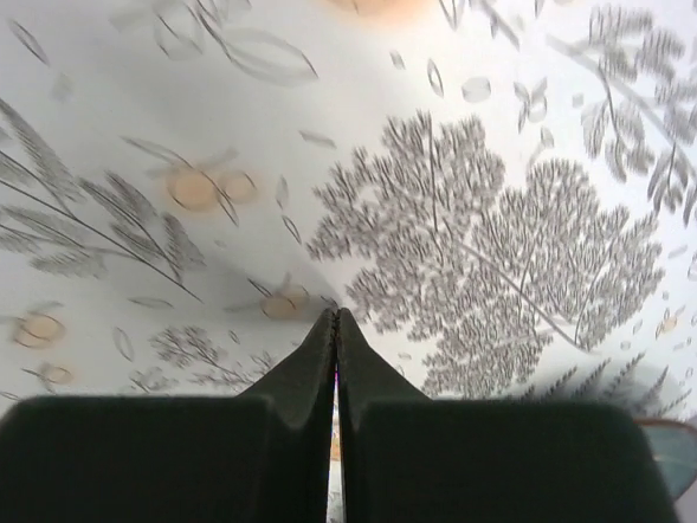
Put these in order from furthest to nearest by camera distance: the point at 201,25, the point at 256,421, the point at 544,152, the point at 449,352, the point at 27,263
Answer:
the point at 449,352 > the point at 544,152 > the point at 27,263 > the point at 201,25 > the point at 256,421

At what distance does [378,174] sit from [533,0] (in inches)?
2.12

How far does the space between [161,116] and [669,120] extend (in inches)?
5.62

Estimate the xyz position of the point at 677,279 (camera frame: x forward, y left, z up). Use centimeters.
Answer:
(19.2, -13.6, -0.8)

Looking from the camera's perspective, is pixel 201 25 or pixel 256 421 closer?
pixel 256 421

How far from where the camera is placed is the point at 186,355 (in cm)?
14.7

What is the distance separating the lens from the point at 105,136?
10.0 centimetres

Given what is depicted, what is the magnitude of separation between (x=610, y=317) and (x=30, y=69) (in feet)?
0.70

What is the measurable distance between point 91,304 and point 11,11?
7.3 cm

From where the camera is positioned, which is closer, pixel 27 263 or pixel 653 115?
pixel 27 263

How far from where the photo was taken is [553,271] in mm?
168

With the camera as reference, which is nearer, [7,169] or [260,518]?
[260,518]

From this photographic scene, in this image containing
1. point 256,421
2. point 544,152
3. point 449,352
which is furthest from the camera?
point 449,352

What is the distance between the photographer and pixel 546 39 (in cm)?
11.3

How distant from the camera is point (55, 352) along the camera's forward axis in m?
0.13

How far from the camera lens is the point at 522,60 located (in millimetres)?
115

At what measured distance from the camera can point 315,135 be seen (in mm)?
113

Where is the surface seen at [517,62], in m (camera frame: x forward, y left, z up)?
(0.115, -0.042, 0.049)

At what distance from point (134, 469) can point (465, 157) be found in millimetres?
116

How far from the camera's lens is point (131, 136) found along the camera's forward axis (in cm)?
10.2

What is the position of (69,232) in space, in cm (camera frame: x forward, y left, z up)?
(11.2, 6.8, 0.7)

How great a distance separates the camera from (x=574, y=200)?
0.490ft
